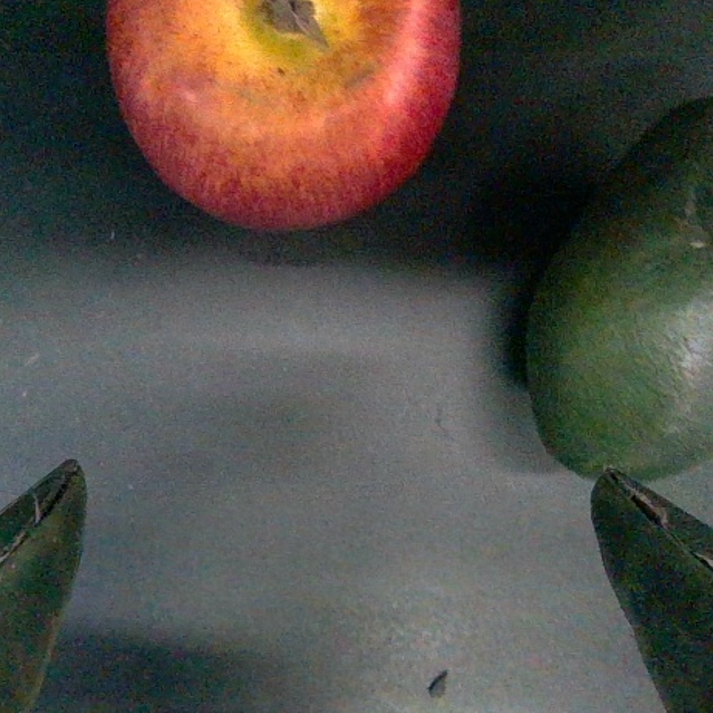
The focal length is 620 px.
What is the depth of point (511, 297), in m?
0.180
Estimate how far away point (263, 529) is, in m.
0.184
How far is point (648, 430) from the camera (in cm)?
13.4
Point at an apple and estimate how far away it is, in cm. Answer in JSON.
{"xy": [282, 95], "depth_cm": 11.3}
